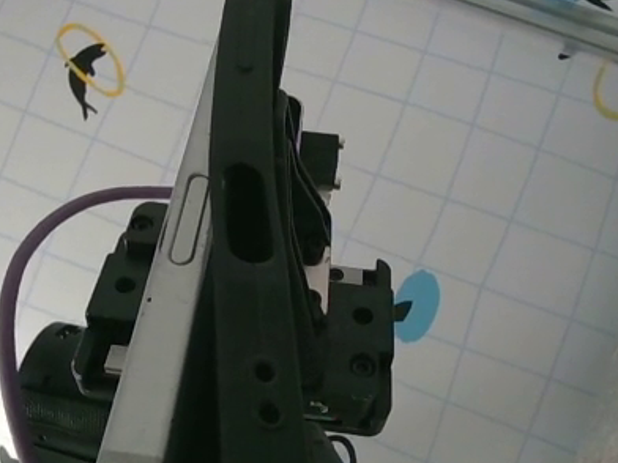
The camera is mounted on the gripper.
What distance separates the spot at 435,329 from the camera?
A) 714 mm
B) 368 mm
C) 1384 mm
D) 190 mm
A
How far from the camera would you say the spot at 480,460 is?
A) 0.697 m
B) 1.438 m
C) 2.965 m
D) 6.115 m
A
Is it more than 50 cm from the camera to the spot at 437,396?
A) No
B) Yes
B
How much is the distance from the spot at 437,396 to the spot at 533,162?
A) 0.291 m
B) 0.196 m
A
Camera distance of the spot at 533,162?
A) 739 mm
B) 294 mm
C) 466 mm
A
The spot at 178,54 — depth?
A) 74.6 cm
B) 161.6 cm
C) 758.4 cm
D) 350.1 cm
A
